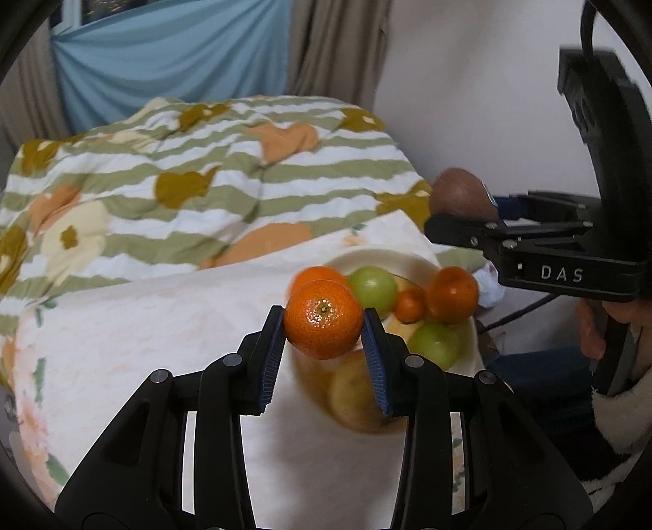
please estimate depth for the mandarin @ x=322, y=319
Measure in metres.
It's about 0.099 metres away.
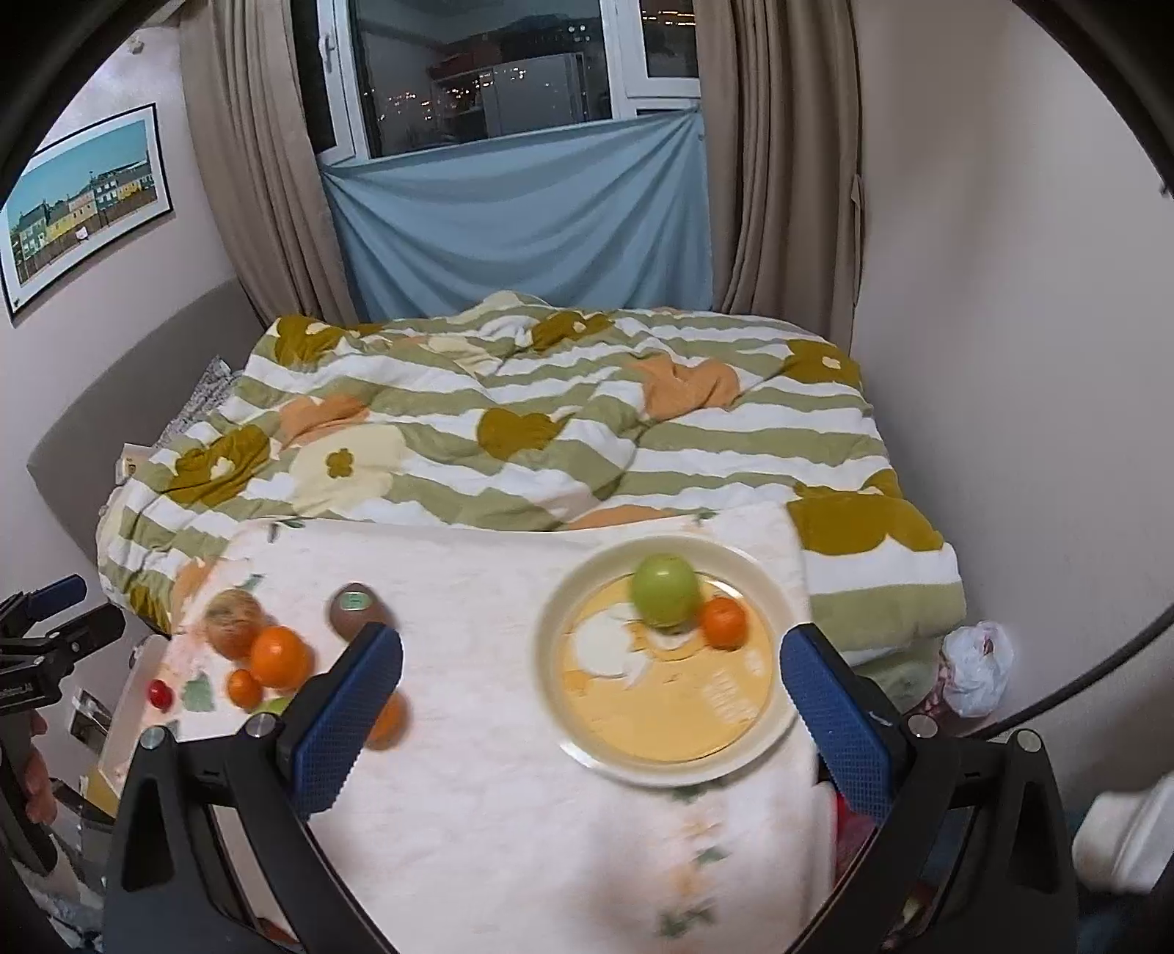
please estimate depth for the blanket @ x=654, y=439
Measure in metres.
It's about 0.814 metres away.
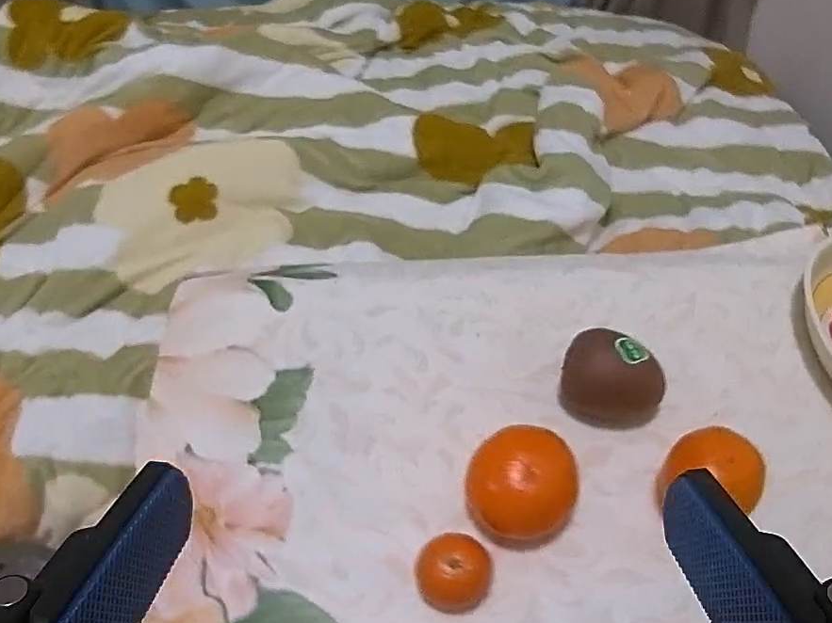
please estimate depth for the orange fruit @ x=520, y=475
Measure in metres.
It's about 0.264 metres away.
